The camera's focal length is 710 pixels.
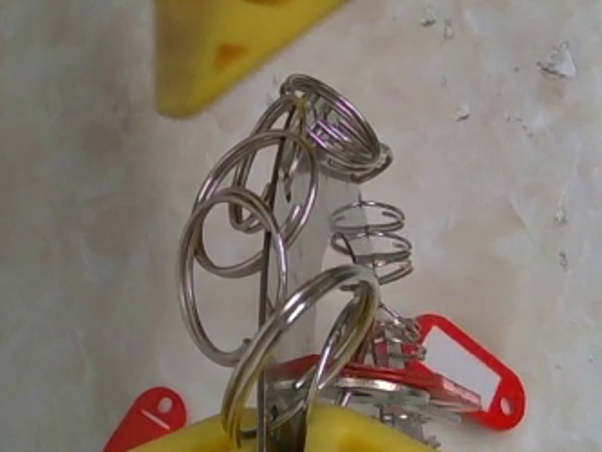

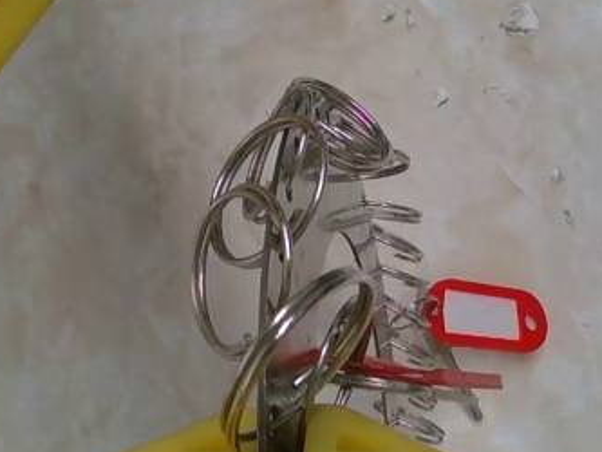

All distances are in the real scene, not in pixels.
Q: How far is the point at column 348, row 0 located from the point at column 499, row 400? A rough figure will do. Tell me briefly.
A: My estimate is 18 cm.
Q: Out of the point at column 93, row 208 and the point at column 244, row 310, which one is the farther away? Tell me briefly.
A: the point at column 93, row 208
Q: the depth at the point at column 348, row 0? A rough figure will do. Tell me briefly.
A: 31 cm, roughly.
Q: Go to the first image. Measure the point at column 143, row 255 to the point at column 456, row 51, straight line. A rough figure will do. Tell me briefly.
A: I get 15 cm.
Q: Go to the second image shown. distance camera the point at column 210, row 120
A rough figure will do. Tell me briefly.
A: About 34 cm.
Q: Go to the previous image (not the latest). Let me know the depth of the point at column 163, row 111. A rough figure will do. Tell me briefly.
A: About 13 cm from the camera.
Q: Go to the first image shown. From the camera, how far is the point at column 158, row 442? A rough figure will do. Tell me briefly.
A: 8 cm, roughly.
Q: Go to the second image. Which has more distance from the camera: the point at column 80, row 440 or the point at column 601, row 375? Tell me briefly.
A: The point at column 80, row 440.
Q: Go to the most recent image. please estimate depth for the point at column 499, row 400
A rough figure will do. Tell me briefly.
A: Roughly 25 cm from the viewpoint.
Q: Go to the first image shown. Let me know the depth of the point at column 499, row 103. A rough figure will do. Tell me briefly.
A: Close to 28 cm.
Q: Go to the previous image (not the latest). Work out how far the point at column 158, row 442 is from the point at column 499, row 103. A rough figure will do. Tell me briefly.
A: Around 23 cm.
